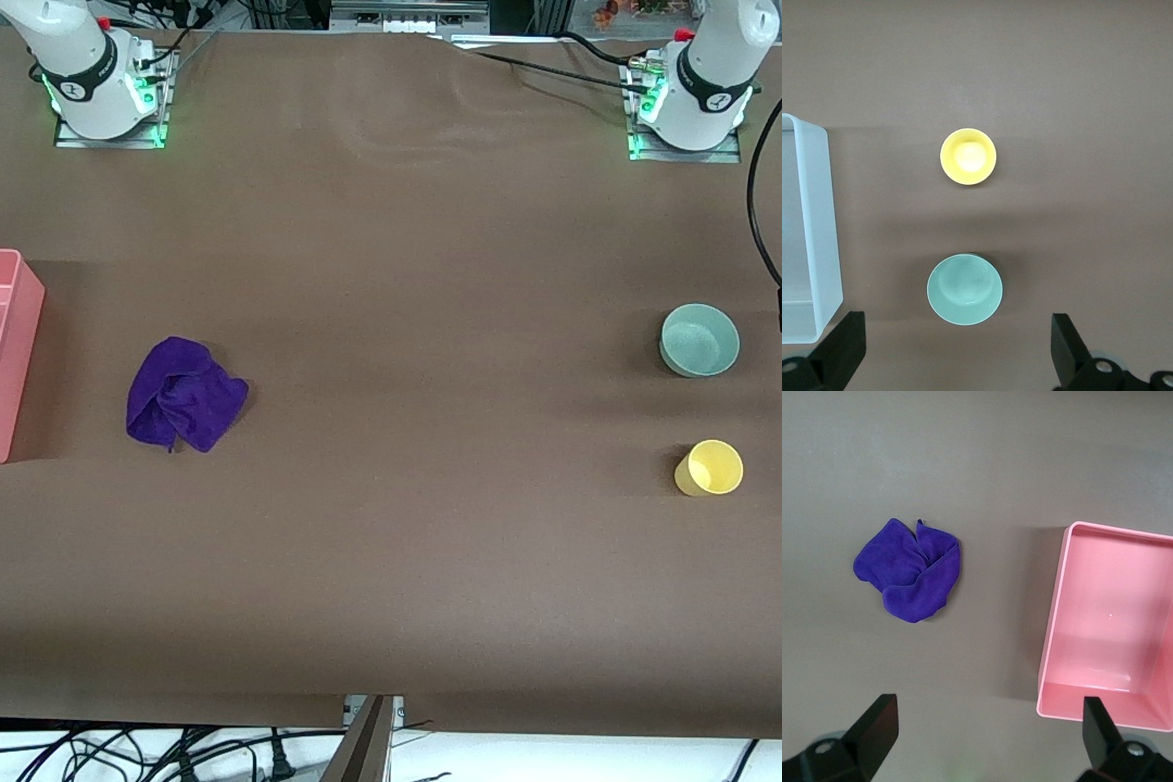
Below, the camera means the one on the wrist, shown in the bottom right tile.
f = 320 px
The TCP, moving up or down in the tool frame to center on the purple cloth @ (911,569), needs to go 0.046 meters up.
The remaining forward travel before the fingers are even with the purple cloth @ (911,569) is 0.390 meters.
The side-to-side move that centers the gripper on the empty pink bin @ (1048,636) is 0.070 meters right.
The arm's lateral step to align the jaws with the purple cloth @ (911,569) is 0.164 meters left.
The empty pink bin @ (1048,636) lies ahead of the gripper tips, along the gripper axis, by 0.344 meters.
